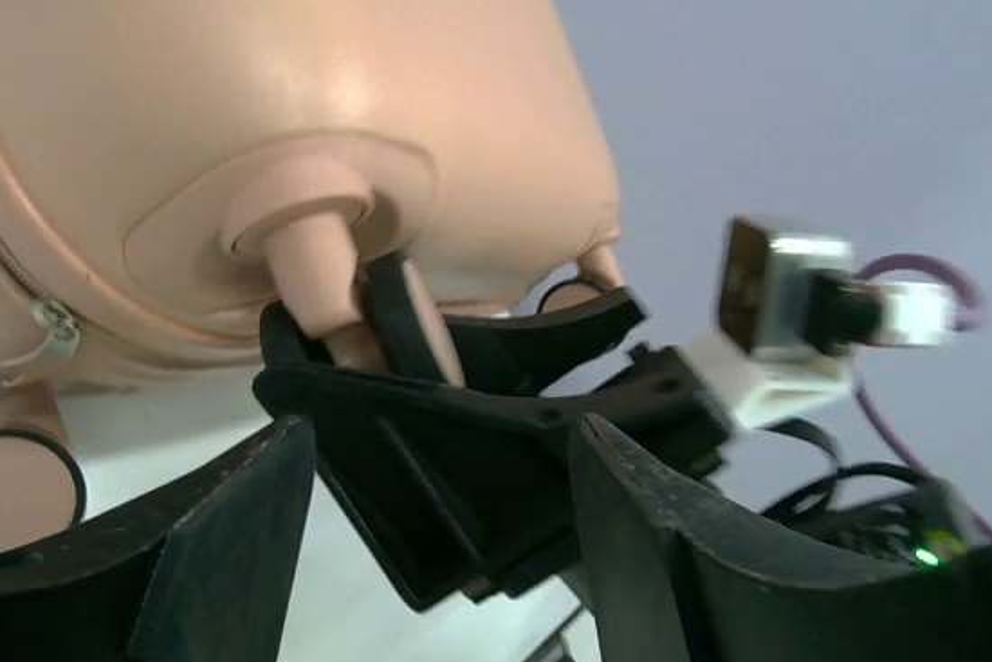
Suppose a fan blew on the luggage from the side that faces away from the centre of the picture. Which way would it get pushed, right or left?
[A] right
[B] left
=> A
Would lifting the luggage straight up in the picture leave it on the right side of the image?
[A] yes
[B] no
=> B
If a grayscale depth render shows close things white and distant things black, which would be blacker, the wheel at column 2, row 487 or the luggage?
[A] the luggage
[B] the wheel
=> B
